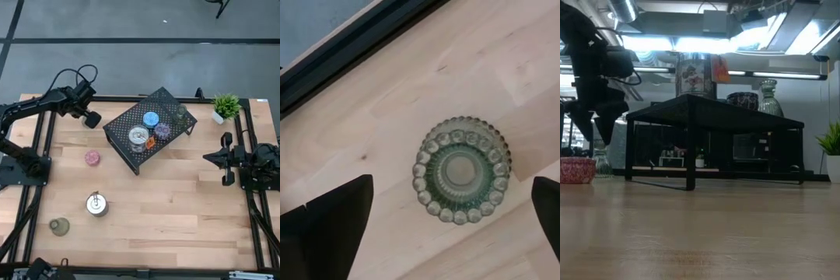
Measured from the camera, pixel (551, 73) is 17.8cm away.
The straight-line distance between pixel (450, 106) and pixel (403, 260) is 12.5cm.
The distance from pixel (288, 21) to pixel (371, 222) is 129.4cm.
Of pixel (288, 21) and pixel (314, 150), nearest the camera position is pixel (314, 150).
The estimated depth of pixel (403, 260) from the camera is 19.6cm.
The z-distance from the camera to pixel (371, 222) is 20.2cm.
